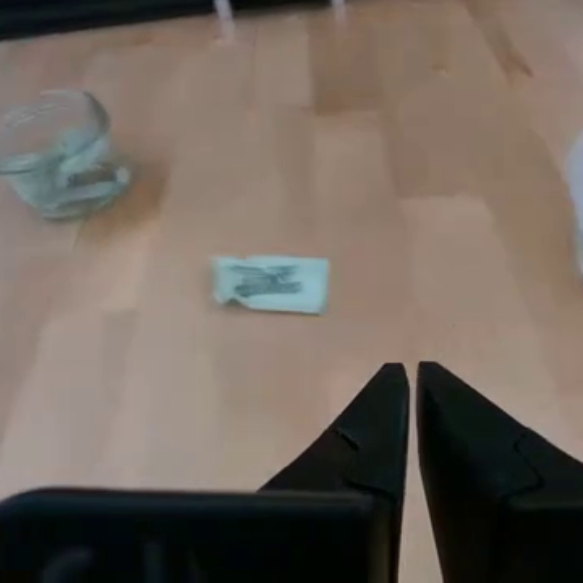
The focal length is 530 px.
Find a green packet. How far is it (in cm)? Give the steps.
Position in the image: (271, 282)
Edge pixels: (216, 280), (326, 286)
Span in the image = sqrt((326 - 216)^2 + (286 - 280)^2) = 110 px
Physical span ≈ 5.6 cm
Depth = focal length * physical span / span in the image = 530 * 5.6 / 110 = 27.0 cm
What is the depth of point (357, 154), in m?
0.328
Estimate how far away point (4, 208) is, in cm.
32.5
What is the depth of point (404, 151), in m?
0.327
